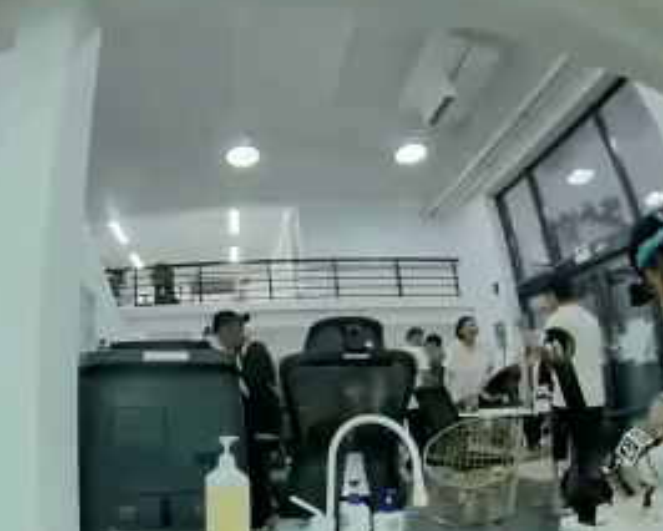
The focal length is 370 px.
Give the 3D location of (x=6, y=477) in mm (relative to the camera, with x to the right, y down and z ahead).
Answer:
(-637, 416, 482)

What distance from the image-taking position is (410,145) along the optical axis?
642.4 centimetres

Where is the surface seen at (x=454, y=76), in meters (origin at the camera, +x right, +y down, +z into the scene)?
(1.700, -2.466, 5.201)

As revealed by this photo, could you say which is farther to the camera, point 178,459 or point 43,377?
point 178,459

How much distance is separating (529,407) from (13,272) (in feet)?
10.75

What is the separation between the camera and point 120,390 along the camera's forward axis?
2.901 feet

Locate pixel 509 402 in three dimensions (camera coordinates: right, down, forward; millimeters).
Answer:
(1473, 996, 3001)

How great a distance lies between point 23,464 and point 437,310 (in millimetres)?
6825

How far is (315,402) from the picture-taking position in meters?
1.33

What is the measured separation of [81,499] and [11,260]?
0.68 m

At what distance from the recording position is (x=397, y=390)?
1.42 m

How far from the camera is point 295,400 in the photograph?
131.6cm

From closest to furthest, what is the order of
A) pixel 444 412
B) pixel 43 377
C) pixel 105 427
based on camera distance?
pixel 43 377 → pixel 105 427 → pixel 444 412

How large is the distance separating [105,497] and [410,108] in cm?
595.7

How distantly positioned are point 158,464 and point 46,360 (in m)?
0.45

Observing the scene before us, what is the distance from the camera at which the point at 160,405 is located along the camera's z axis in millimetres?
924

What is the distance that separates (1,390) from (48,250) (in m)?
0.35

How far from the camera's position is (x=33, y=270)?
2.185ft

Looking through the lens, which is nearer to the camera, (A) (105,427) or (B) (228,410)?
(A) (105,427)

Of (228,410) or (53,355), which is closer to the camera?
(53,355)

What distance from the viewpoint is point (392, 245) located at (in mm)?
7188

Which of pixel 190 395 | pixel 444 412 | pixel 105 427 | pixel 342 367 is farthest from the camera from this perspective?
pixel 444 412

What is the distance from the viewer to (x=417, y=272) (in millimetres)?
7076
